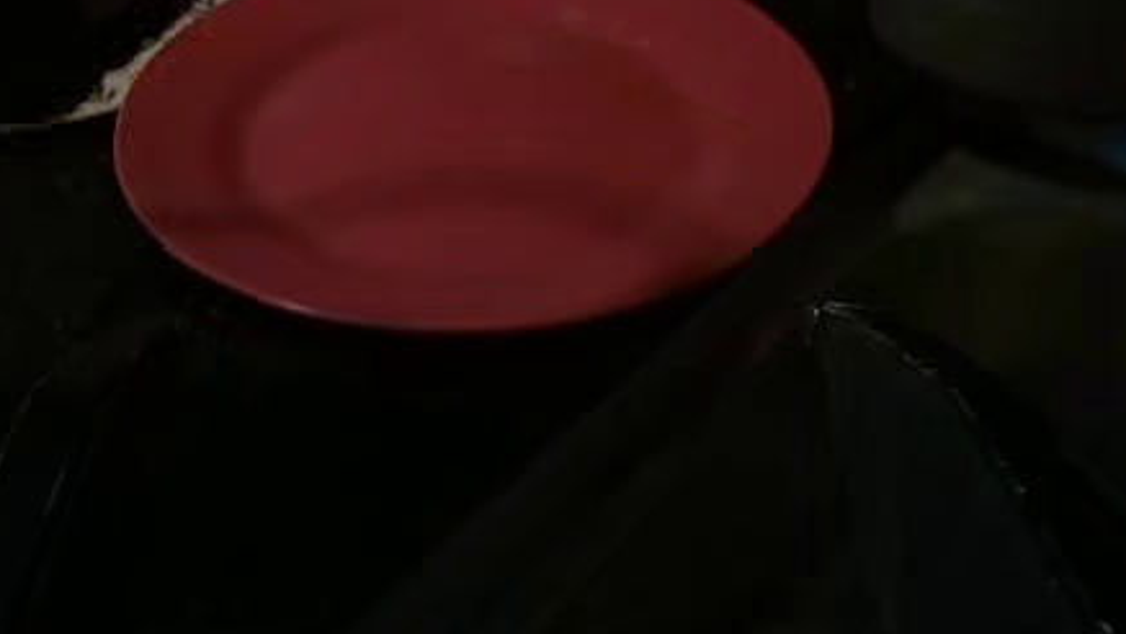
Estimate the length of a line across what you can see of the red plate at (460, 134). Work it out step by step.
True size ~ 20.9 cm
Edge pixels: (117, 134), (828, 134)
Size in the image = 828 - 117 = 711 px
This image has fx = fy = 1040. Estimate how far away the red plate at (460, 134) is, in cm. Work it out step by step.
Distance from the camera = focal length * true size / size in the image = 1040 * 20.9 / 711 = 30.6 cm
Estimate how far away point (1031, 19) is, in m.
0.305
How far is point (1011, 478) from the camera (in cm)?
7.6
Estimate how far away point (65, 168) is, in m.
0.318
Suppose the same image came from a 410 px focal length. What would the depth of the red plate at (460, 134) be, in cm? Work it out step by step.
Distance from the camera = focal length * true size / size in the image = 410 * 20.9 / 711 = 12.1 cm
